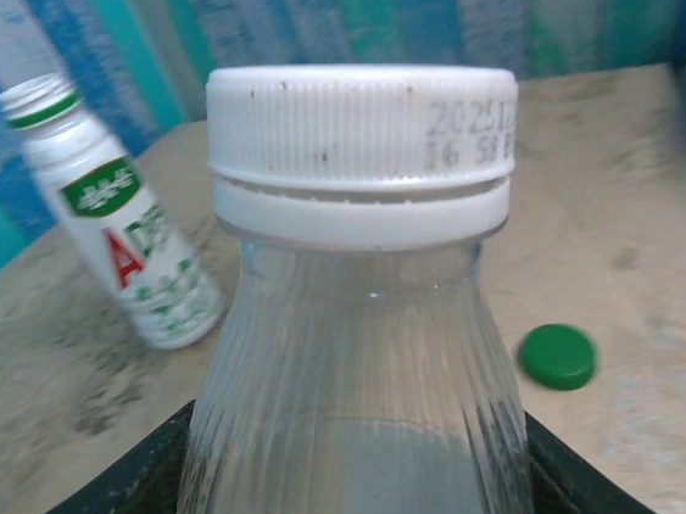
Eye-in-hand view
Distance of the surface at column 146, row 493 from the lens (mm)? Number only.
65
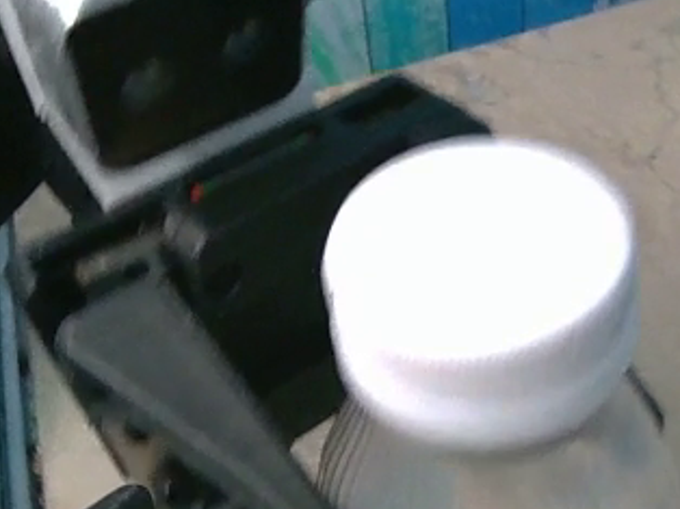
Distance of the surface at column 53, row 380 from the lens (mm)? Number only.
527
